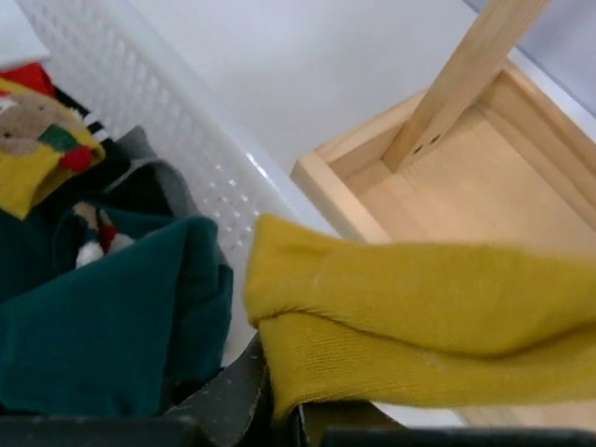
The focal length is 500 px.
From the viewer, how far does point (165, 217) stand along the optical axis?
258 millimetres

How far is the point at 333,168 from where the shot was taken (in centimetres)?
34.5

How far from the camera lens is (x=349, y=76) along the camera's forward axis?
0.452 metres

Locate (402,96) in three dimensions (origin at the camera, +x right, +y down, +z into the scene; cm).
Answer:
(9.5, -11.5, 45.7)

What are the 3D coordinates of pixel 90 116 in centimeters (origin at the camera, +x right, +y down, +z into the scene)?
(-12.1, -6.2, 29.1)

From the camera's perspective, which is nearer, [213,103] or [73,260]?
[73,260]

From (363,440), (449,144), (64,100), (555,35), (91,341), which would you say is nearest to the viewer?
(363,440)

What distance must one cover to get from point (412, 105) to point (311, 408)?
32.5 centimetres

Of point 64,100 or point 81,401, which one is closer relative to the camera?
point 81,401

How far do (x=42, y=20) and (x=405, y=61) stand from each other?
0.311m

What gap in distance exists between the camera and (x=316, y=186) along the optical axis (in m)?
0.324

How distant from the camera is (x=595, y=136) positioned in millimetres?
500

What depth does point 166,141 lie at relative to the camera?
0.943ft

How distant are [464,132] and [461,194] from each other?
67mm

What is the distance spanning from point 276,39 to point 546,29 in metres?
0.302

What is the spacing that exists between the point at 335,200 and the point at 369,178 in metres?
0.085

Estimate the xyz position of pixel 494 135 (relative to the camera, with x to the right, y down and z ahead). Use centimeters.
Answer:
(17.8, -7.9, 45.4)

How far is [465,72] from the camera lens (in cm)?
31.5

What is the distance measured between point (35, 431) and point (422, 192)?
1.276ft

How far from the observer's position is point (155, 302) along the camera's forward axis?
0.186 m

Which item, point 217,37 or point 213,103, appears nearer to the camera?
point 213,103

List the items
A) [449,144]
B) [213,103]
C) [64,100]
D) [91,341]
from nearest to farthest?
[91,341]
[213,103]
[64,100]
[449,144]

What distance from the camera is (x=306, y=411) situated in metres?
0.079
